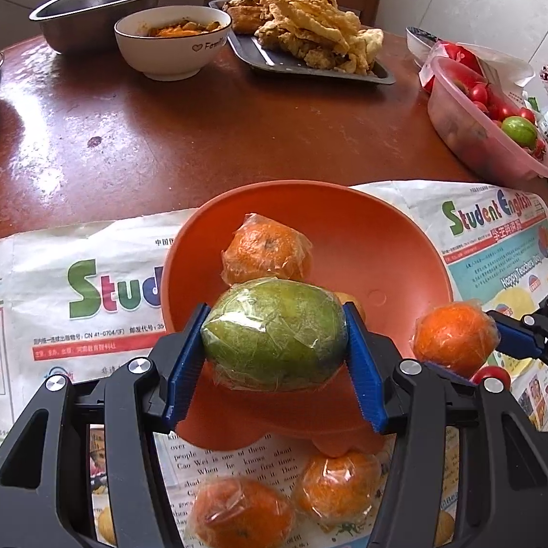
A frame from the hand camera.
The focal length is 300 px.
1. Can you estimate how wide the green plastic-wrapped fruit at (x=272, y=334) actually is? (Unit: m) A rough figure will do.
~0.05 meters
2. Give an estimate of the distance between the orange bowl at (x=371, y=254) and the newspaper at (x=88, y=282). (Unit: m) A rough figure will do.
~0.16 meters
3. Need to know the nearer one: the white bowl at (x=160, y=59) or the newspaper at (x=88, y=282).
the newspaper
